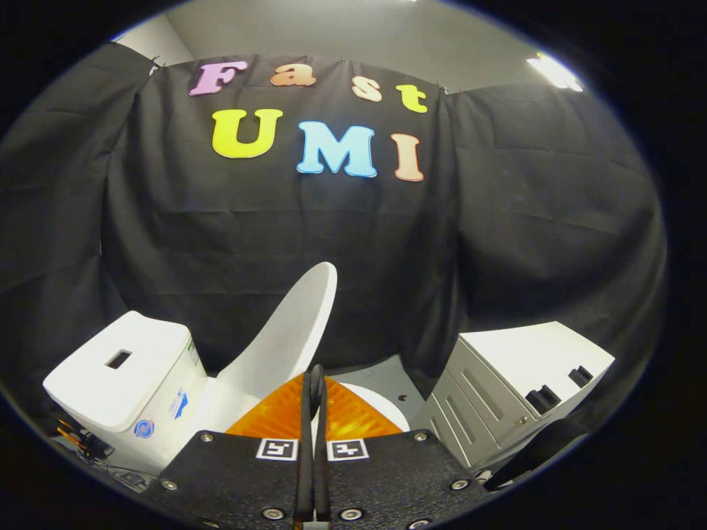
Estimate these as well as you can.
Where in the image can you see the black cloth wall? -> (283, 243)
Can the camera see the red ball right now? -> No
